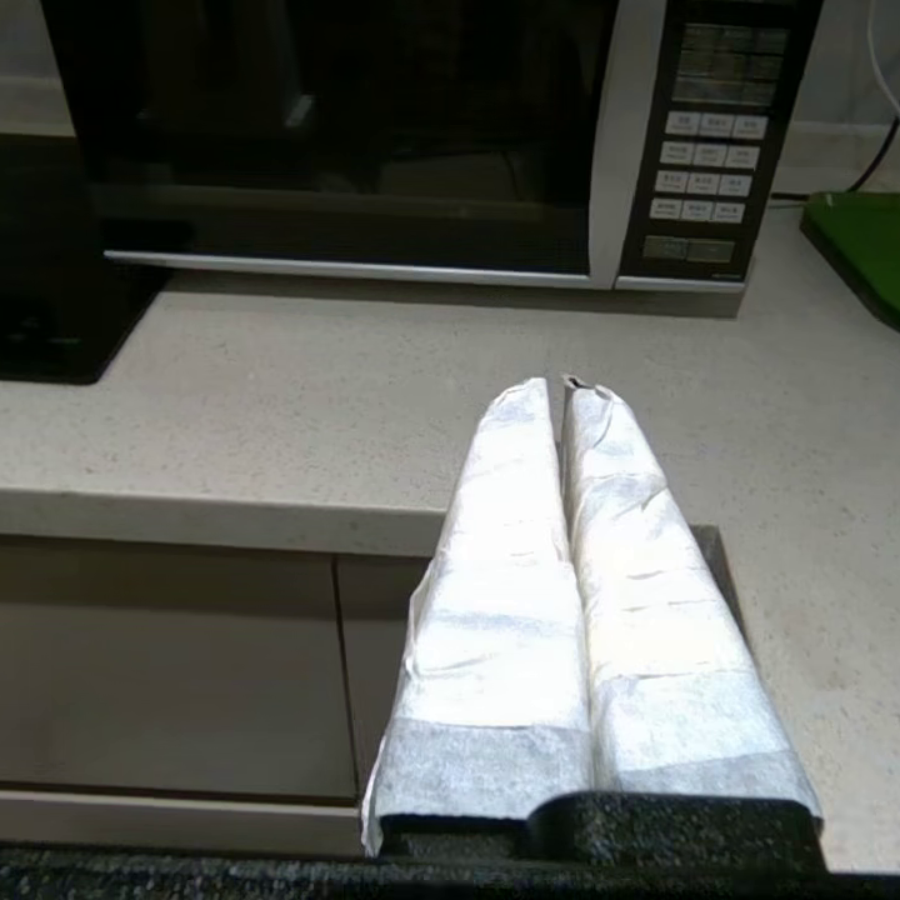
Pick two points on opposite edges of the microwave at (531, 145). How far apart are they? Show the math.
Actual size ~ 47.6 cm
Edges: (80, 145), (781, 145)
Size in the image = 781 - 80 = 701 px
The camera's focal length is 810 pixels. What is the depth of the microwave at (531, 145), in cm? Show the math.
Distance = focal length * actual size / size in the image = 810 * 47.6 / 701 = 55.0 cm
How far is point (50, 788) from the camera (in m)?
0.730
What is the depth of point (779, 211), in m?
0.807
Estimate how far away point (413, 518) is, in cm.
46.4
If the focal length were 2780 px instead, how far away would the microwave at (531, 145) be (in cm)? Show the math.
Distance = focal length * actual size / size in the image = 2780 * 47.6 / 701 = 188.8 cm
